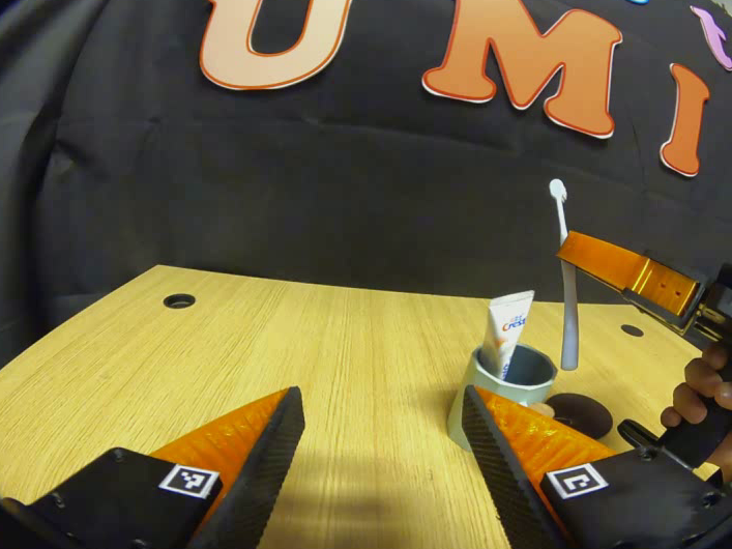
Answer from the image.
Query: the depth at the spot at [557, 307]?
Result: The depth is 64.5 cm.
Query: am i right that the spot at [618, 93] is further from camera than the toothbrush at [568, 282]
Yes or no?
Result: yes
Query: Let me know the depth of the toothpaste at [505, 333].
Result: Close to 23.7 cm.
